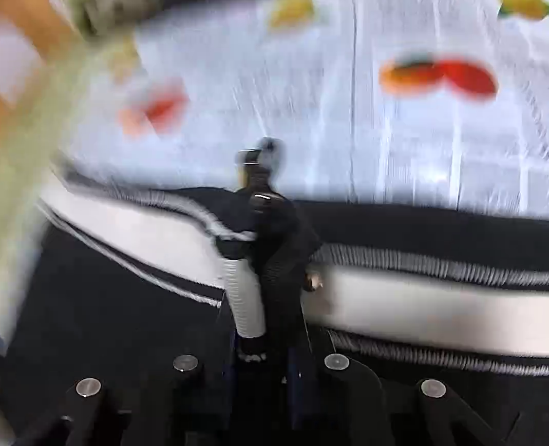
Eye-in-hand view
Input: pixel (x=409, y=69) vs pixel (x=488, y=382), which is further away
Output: Of pixel (x=409, y=69) and pixel (x=488, y=382), the one sitting further away is pixel (x=409, y=69).
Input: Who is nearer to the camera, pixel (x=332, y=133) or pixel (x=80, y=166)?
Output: Measured from the camera, the closer of pixel (x=332, y=133) and pixel (x=80, y=166) is pixel (x=332, y=133).
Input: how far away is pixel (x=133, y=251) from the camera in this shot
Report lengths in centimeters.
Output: From where the picture was taken, pixel (x=133, y=251) is about 20.8 centimetres away.
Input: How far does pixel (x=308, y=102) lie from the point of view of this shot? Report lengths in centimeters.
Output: Looking through the camera, pixel (x=308, y=102) is about 20.5 centimetres away.
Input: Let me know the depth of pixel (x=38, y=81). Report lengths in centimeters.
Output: The distance between the lens and pixel (x=38, y=81) is 52.2 centimetres.
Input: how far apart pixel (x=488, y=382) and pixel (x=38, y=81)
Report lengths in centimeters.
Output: Taking depth into account, pixel (x=488, y=382) and pixel (x=38, y=81) are 85.2 centimetres apart.
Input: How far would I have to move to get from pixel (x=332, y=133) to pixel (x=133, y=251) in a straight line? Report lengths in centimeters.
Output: The vector from pixel (x=332, y=133) to pixel (x=133, y=251) has a length of 15.6 centimetres.
